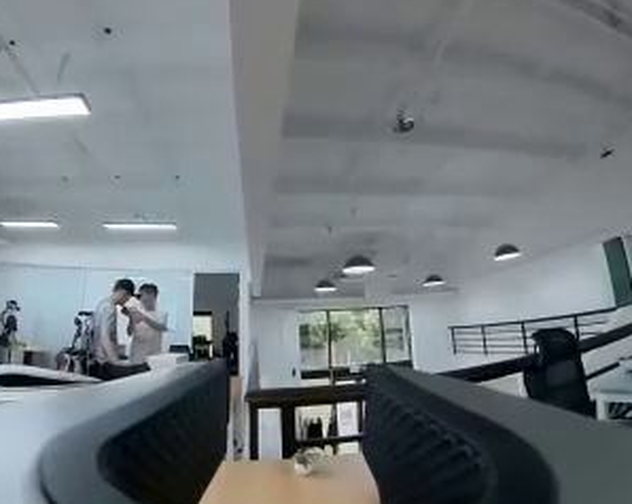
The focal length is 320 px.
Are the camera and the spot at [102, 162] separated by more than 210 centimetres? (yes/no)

Yes.

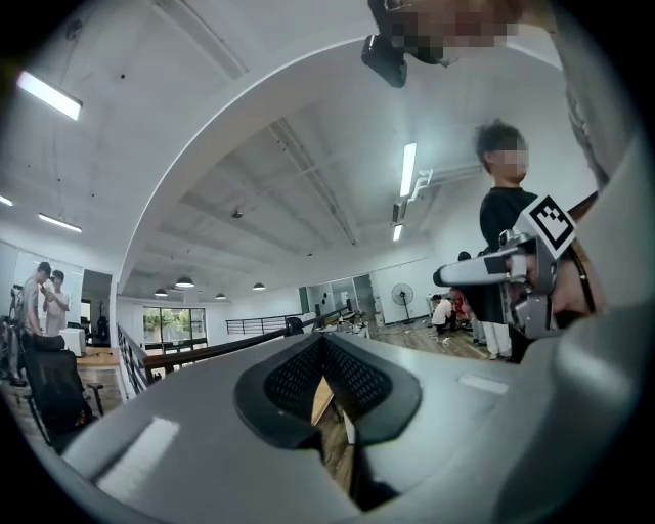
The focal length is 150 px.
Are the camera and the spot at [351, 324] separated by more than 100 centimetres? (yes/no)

Yes.

